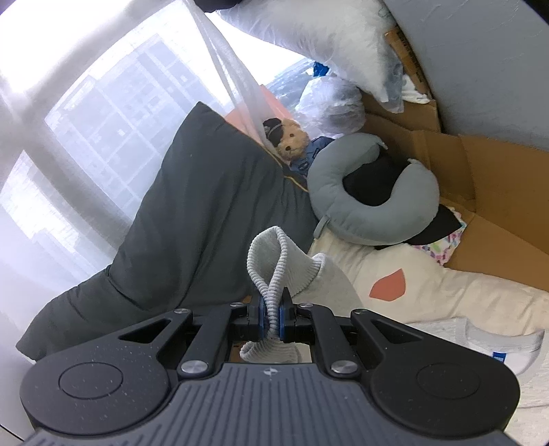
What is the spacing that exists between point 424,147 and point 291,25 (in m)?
0.387

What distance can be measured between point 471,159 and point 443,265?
9.04 inches

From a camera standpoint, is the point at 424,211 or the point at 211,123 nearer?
the point at 424,211

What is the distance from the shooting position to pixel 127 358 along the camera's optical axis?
0.054 m

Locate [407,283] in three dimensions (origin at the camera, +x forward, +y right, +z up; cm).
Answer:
(43.3, 25.7, -9.5)

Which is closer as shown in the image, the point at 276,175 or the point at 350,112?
the point at 350,112

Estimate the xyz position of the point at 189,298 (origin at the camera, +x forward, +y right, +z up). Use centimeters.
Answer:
(60.0, -20.6, -16.0)

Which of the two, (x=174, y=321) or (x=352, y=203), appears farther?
(x=352, y=203)

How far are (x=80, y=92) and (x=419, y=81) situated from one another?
800 mm

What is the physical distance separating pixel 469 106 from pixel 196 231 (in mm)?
630

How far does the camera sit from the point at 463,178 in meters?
0.439

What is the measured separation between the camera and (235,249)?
23.14 inches

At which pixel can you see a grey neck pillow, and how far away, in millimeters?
[373, 202], 504 millimeters

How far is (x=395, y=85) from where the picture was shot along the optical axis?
385 mm

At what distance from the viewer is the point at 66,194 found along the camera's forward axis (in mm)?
522

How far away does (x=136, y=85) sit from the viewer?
496 millimetres

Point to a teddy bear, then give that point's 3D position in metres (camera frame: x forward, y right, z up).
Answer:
[291,140], at (0.610, 0.046, 0.233)

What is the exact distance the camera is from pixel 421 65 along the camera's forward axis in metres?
0.356

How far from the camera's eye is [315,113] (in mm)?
517
